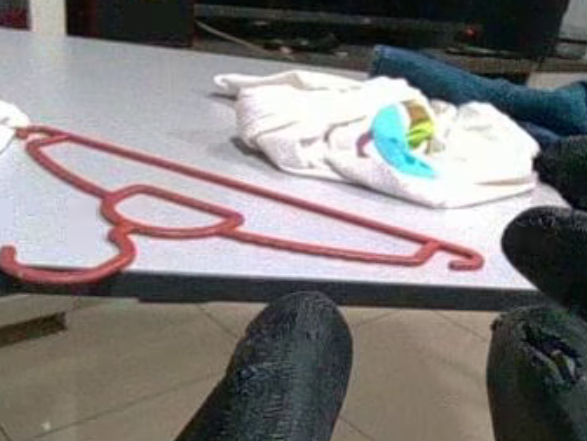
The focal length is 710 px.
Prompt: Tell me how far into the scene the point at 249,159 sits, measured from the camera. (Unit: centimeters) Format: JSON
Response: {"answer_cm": 59.0}

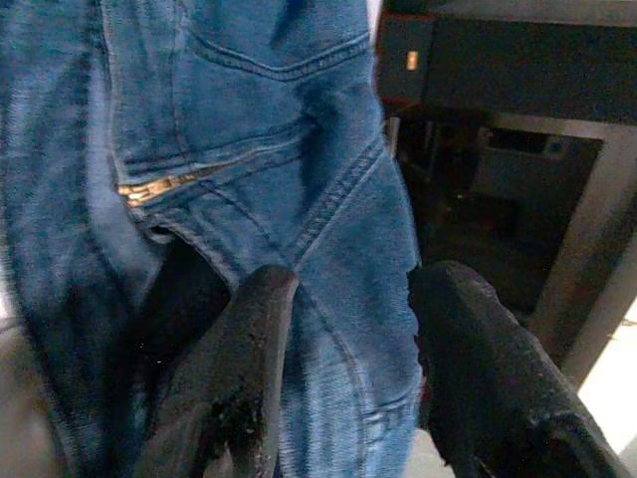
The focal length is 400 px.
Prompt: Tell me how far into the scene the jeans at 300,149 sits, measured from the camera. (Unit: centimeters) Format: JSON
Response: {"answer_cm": 20.7}

